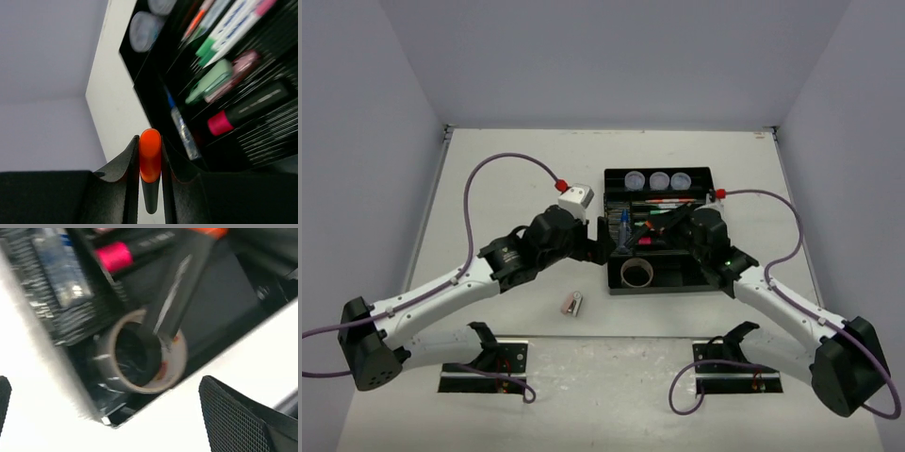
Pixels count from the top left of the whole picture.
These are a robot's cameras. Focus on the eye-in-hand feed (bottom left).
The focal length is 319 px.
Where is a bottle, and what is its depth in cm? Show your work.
Location: (52, 250)
Edge pixels: (36, 251), (68, 237)
Size in pixels = sqrt((68 - 36)**2 + (251 - 237)**2) = 35 px
Real size ~ 3.6 cm
Depth = focal length * real size / size in pixels = 319 * 3.6 / 35 = 32.8 cm
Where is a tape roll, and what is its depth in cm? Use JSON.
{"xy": [129, 385], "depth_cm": 30.4}
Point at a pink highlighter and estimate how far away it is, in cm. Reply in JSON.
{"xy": [115, 256], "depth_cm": 34.3}
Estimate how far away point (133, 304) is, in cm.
36.1
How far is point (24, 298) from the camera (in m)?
0.328
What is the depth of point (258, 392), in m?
0.411
